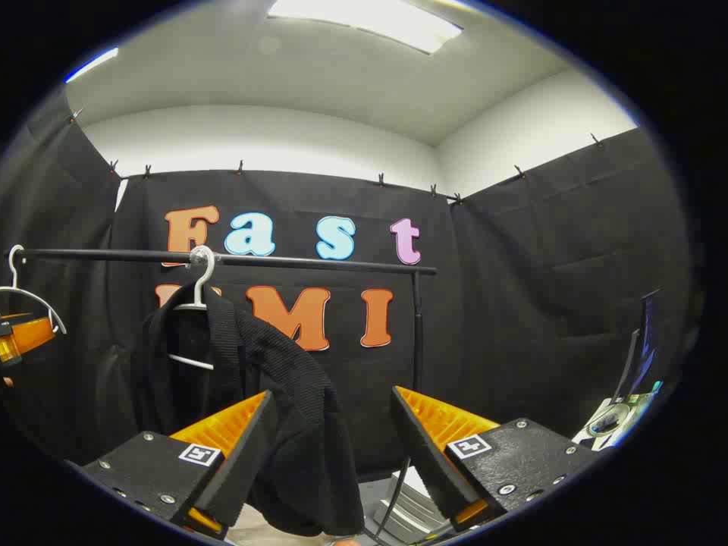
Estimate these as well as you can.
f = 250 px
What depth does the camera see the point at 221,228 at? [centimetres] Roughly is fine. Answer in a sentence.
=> From where the picture was taken, the point at 221,228 is about 101 centimetres away.
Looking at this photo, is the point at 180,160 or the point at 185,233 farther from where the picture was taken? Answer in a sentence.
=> Of the point at 180,160 and the point at 185,233, the camera is farther from the point at 180,160.
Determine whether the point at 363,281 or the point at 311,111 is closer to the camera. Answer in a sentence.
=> Measured from the camera, the closer of the point at 363,281 and the point at 311,111 is the point at 363,281.
